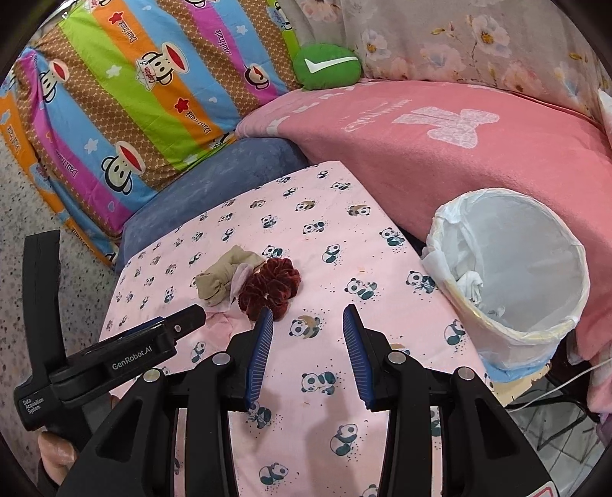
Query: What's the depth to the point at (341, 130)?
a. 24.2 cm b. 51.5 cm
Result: b
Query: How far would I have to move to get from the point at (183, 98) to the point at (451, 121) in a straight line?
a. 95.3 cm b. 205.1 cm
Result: a
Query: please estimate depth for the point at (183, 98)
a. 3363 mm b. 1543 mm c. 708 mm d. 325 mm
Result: c
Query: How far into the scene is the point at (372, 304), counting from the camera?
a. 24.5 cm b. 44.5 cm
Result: a
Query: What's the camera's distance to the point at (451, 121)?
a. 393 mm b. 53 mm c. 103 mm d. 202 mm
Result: a
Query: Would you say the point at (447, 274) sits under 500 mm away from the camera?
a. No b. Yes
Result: b
